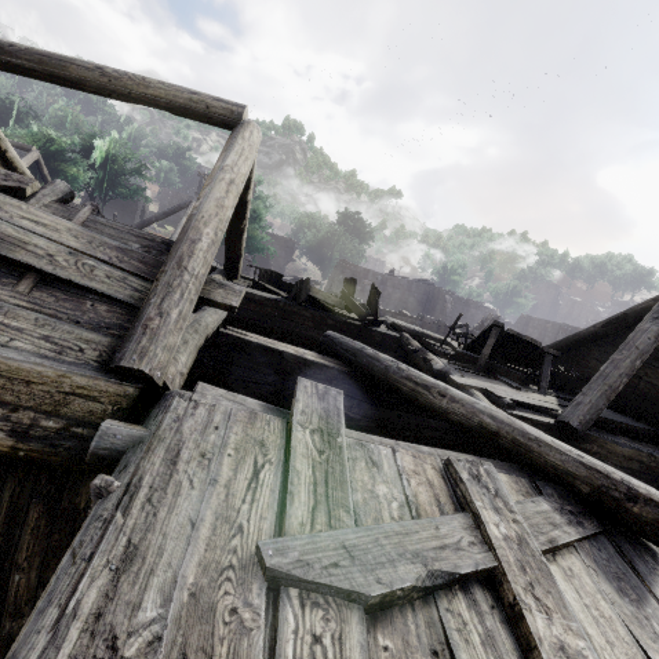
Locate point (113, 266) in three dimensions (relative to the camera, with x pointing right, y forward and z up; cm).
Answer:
(-228, 473, 65)

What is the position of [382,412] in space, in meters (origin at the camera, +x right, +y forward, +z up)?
(0.80, 6.55, -1.26)

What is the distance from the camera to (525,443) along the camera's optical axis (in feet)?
15.2

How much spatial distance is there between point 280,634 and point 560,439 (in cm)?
644

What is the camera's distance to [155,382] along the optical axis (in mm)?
3735

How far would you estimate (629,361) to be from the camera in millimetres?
7571

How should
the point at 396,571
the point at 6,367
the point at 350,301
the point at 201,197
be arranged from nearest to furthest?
the point at 396,571 → the point at 6,367 → the point at 201,197 → the point at 350,301

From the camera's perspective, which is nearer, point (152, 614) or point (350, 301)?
point (152, 614)

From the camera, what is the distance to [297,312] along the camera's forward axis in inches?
402

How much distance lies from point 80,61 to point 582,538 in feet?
29.5

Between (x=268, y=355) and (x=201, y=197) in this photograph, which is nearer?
(x=201, y=197)

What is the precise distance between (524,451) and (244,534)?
3.25 metres

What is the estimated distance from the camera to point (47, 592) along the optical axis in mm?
2136

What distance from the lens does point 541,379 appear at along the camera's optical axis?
849cm

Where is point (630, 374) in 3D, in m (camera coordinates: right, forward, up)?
(5.24, 7.55, -0.79)

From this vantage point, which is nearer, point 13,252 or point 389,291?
point 13,252

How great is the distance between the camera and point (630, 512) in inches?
154

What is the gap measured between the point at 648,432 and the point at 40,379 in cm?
934

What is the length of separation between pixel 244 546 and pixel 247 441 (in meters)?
0.96

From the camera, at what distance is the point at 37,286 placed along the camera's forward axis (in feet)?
13.9

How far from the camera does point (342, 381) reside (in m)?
6.40

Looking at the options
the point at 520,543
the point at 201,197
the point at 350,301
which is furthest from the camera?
the point at 350,301

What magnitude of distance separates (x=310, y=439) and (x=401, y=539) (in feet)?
3.53
